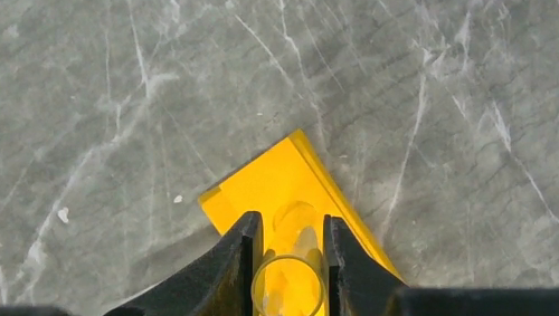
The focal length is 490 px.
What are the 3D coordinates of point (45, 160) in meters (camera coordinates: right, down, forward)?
(-0.150, 0.002, 0.323)

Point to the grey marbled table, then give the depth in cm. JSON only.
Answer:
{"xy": [55, 68], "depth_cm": 31.9}

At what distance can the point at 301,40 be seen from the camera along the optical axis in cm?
30.2

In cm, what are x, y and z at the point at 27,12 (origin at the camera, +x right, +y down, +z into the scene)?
(-15.9, -9.2, 31.9)

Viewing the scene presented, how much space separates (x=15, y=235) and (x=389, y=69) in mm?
265

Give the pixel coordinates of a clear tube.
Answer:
(287, 289)

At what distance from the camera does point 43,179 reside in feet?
1.062

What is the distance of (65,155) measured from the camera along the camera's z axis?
321 millimetres

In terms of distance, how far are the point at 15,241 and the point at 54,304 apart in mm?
48

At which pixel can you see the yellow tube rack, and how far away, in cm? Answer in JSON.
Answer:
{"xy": [278, 193], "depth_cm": 29.6}

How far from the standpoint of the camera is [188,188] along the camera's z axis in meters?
0.314

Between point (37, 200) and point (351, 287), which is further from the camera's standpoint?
point (37, 200)

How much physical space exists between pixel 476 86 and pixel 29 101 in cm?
28.3

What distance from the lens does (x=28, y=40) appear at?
32.0cm

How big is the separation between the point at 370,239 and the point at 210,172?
0.357 ft

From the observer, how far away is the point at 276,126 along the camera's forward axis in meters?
0.306

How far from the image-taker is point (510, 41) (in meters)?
0.288

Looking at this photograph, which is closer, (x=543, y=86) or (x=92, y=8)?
(x=543, y=86)

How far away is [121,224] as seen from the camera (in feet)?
1.049

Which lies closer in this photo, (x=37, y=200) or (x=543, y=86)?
(x=543, y=86)
